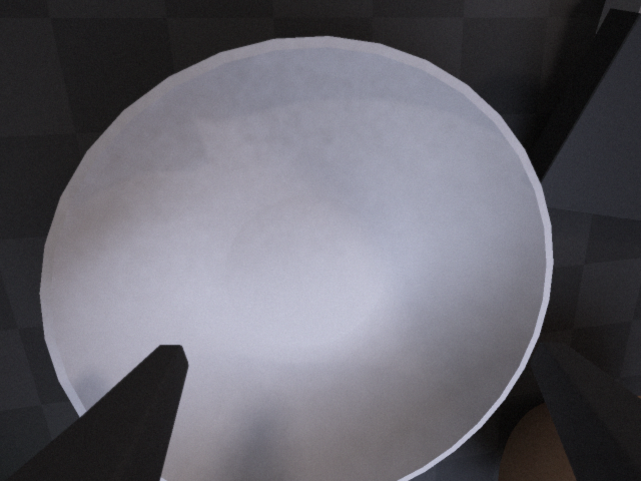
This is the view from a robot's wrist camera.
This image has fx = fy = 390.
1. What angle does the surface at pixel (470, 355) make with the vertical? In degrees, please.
36
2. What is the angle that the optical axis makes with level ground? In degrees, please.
70
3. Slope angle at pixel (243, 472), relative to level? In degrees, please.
58
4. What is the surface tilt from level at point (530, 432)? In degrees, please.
59
